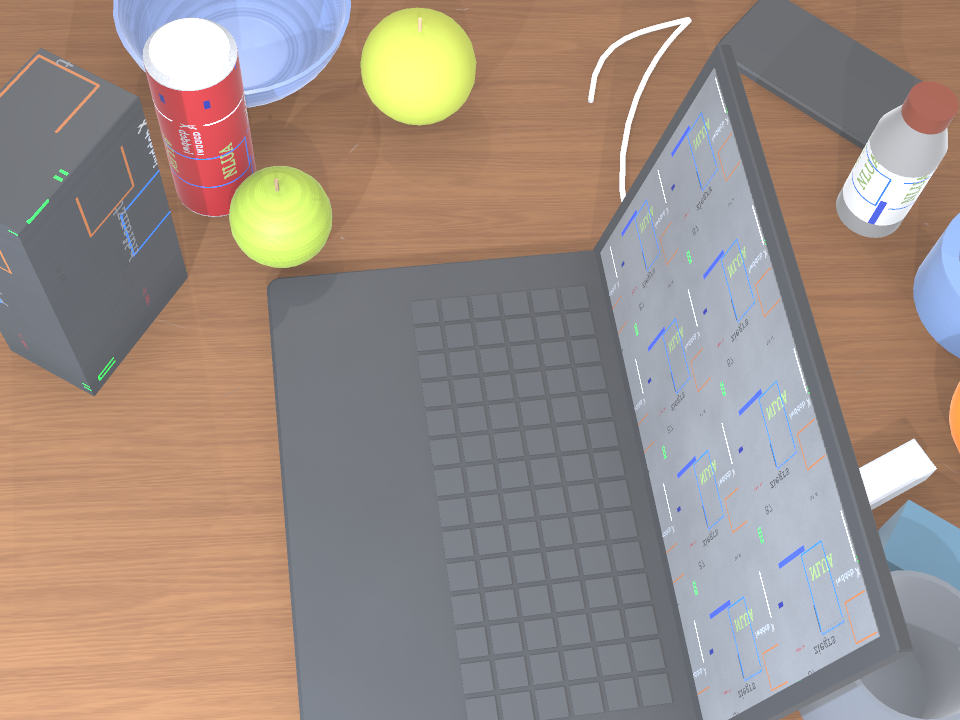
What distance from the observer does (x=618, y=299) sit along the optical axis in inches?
30.47

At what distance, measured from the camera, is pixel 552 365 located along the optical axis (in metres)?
0.77

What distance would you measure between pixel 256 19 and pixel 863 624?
1.966 ft

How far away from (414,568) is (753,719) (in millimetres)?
201

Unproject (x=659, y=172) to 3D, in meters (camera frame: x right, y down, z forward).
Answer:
(0.102, -0.107, 0.717)

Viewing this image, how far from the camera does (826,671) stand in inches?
21.90

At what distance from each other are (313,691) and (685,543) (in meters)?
0.22

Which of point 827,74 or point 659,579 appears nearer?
point 659,579

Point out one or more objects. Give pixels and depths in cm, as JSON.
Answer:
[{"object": "phone", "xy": [817, 68], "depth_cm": 90.1}, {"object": "bottle", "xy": [897, 161], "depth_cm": 77.6}]

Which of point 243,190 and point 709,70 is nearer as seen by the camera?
point 709,70

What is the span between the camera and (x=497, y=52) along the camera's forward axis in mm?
899

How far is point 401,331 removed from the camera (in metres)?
0.78

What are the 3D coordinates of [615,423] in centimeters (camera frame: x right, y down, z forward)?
(8.1, 3.8, 75.6)

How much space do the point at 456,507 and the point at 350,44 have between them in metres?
0.36

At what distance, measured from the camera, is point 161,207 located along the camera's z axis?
0.72m

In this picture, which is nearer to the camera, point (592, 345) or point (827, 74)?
point (592, 345)

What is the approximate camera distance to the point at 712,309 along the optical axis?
2.152 feet

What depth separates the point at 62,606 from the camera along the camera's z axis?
27.40 inches
